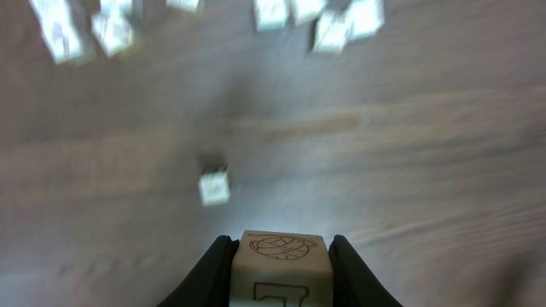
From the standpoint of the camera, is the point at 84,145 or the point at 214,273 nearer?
the point at 214,273

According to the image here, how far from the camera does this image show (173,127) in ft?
1.046

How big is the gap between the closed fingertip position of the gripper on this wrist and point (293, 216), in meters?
0.264

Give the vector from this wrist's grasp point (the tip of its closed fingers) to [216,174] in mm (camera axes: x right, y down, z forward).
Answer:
(-64, -11, 216)

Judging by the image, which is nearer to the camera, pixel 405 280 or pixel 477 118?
pixel 477 118

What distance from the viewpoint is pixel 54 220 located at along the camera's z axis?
0.341 m

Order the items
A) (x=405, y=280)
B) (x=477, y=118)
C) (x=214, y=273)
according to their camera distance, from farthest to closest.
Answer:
(x=405, y=280) > (x=477, y=118) > (x=214, y=273)

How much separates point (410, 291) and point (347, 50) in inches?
13.48

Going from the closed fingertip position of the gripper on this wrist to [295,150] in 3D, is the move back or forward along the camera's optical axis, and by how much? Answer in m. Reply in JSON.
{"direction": "forward", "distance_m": 0.237}

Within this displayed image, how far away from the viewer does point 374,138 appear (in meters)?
0.334

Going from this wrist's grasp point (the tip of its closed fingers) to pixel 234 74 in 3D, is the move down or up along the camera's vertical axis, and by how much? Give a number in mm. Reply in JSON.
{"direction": "up", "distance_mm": 122}

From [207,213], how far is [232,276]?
0.929 feet

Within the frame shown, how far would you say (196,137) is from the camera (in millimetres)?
323

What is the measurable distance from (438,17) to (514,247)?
33.0cm

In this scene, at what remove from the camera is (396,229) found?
0.367m

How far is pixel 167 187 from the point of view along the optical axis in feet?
1.104

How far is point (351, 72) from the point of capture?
0.313m

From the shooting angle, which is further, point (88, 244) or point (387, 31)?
point (88, 244)

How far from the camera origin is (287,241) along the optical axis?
0.092 metres

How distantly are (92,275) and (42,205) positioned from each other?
109 millimetres

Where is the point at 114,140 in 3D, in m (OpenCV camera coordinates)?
(-0.185, -0.016, 0.320)

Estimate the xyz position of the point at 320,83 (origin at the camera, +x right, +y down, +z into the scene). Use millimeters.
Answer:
(52, -80, 314)

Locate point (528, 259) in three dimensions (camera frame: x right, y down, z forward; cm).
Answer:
(36.0, 14.9, 38.9)

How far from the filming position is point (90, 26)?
287 millimetres

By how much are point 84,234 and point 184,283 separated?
0.368 meters

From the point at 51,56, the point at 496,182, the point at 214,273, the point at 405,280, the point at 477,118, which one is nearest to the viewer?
the point at 214,273

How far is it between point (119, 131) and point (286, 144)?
0.193m
